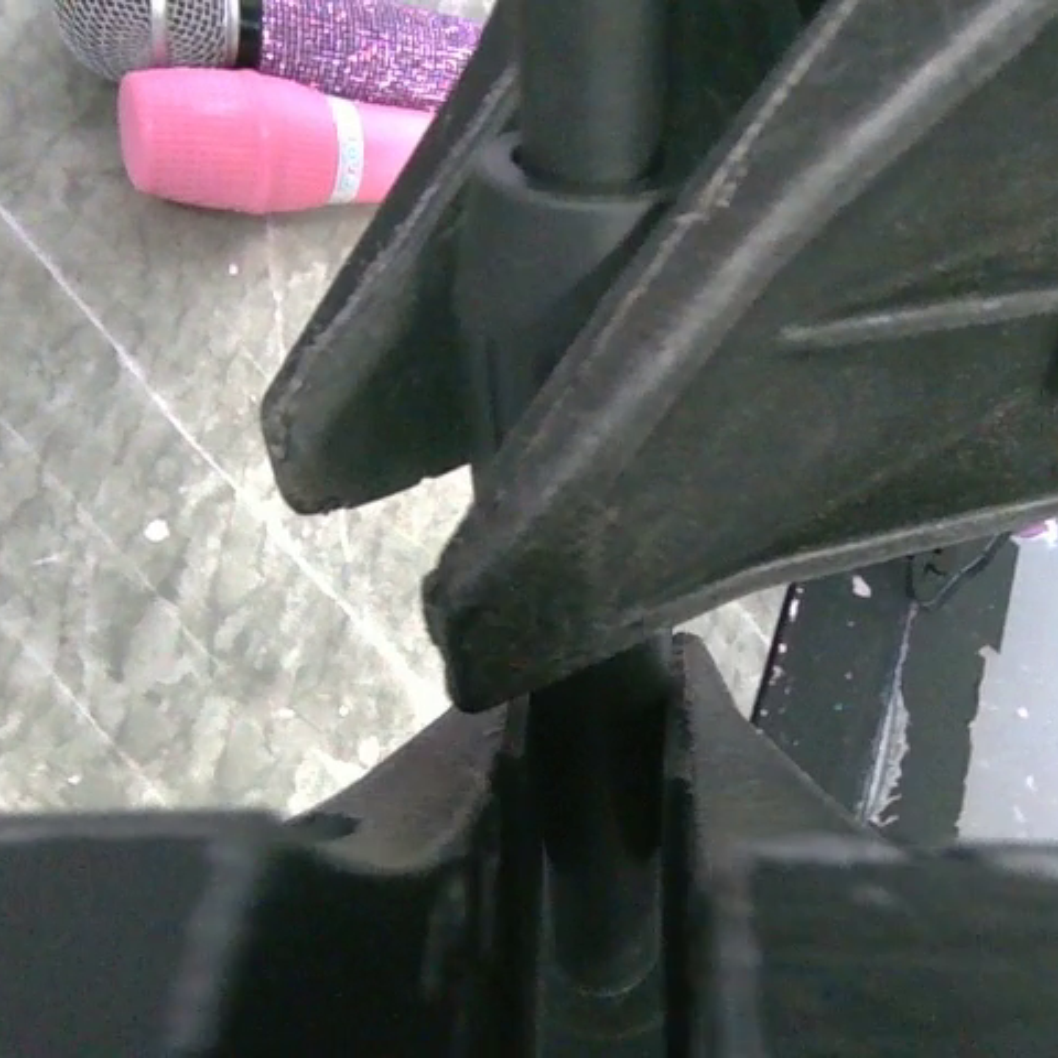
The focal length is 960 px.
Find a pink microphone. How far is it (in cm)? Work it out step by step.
Position in the image: (241, 144)
Edge pixels: (261, 212), (277, 81)
Apparent span = sqrt((277 - 261)^2 + (212 - 81)^2) = 132 px
Actual span: about 4.2 cm
Depth = focal length * actual span / apparent span = 960 * 4.2 / 132 = 30.5 cm
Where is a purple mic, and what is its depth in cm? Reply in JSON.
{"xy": [369, 49], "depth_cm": 34.0}
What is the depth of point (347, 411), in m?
0.09
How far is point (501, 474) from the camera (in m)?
0.07
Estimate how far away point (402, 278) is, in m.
0.08
